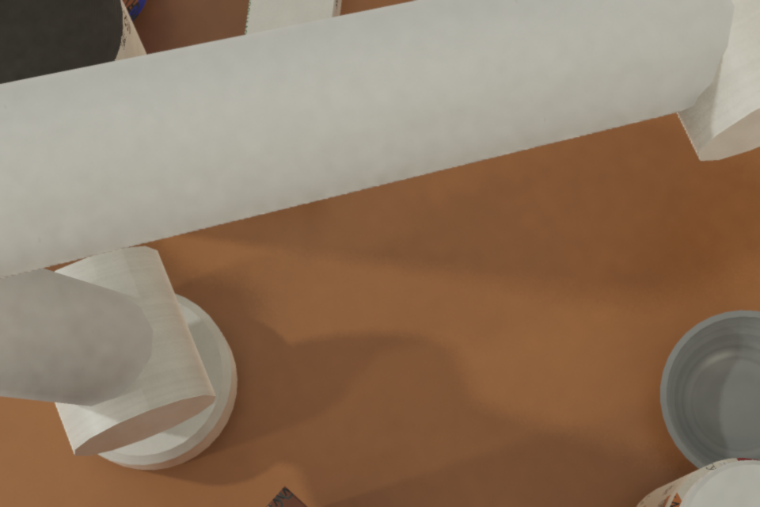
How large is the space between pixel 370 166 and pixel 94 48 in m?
0.22

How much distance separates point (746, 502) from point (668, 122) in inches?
9.82

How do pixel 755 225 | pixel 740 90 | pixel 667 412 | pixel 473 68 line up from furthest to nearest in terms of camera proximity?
pixel 755 225, pixel 667 412, pixel 740 90, pixel 473 68

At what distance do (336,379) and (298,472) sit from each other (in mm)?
50

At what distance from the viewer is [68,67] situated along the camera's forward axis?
601 millimetres

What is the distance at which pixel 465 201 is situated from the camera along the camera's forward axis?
0.79 metres

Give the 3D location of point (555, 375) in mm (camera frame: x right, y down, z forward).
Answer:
(87, 61, 765)

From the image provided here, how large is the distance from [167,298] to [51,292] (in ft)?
0.37

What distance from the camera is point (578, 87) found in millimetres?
443

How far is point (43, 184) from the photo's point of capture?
0.39 metres

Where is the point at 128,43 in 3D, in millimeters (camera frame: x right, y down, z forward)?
(-107, -90, 658)

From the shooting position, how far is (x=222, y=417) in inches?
28.98

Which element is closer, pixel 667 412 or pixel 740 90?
pixel 740 90

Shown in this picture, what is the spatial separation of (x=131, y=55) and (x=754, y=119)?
0.986 feet

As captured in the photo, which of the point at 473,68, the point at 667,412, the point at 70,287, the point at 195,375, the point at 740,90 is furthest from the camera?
the point at 667,412

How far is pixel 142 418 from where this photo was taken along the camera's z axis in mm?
641

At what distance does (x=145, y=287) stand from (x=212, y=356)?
9.1 centimetres

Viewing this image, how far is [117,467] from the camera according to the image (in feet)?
2.48

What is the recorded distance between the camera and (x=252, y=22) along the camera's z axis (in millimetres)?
769

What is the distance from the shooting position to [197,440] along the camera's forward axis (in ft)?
2.39

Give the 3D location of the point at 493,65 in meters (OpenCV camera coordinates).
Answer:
(0.032, -0.053, 0.431)

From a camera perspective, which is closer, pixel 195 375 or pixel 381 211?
pixel 195 375

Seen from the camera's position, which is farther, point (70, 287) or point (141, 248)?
point (141, 248)
